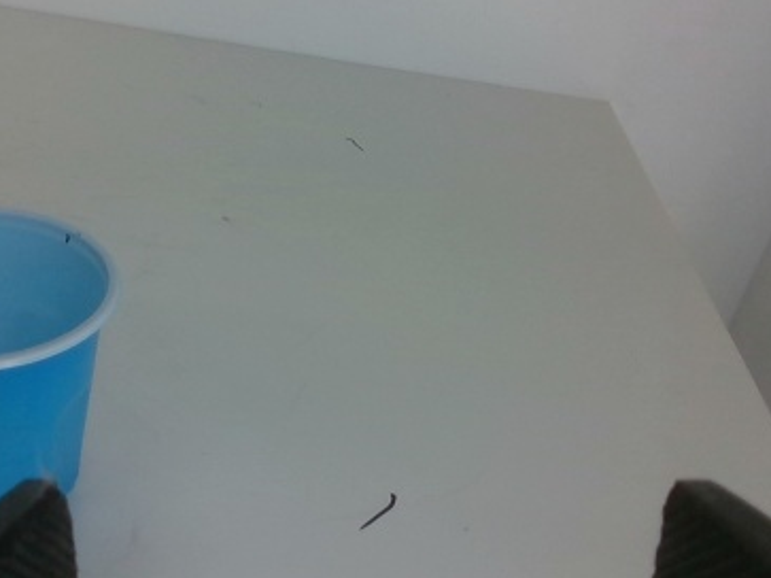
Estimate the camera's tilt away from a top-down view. Roughly 56 deg
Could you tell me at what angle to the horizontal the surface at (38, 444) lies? Roughly 86 deg
